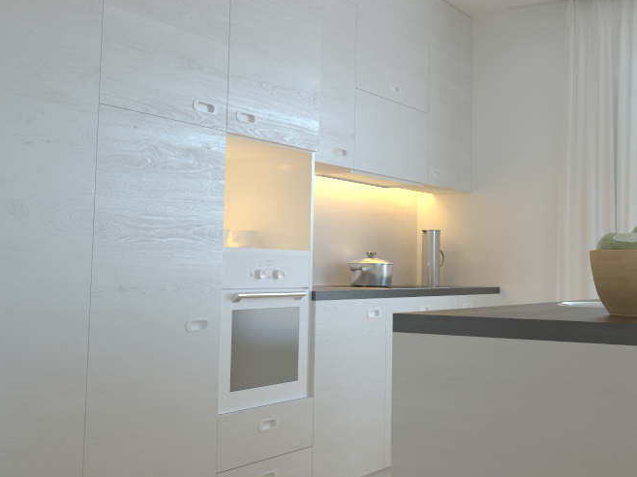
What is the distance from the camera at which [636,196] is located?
4764 millimetres

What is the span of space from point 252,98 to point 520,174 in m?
2.46

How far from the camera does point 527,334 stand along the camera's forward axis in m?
1.65

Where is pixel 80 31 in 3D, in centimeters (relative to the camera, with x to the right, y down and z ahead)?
(-73, -64, 266)

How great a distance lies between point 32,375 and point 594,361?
1642 millimetres

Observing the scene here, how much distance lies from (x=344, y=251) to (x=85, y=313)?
7.95 ft

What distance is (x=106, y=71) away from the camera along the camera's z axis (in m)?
2.74

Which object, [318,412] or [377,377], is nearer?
[318,412]

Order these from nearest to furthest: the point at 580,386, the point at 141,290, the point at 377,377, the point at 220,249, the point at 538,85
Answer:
the point at 580,386
the point at 141,290
the point at 220,249
the point at 377,377
the point at 538,85

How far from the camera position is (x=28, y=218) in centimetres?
251

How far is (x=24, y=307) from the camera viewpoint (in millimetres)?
2505

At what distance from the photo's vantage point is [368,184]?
16.2 ft

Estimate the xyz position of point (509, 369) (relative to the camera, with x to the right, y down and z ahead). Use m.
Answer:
(0.37, 0.26, 1.67)

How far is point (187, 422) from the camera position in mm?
3045

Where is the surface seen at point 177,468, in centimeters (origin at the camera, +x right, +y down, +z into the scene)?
(-48, 78, 301)

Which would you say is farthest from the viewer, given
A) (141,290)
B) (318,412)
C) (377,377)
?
(377,377)

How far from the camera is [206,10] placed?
3.12 m

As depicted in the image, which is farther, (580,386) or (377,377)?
(377,377)

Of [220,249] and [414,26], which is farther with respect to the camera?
[414,26]

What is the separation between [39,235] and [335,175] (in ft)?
7.29

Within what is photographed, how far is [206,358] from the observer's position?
3.12m

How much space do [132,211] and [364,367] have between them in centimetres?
158

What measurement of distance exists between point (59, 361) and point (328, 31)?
220cm
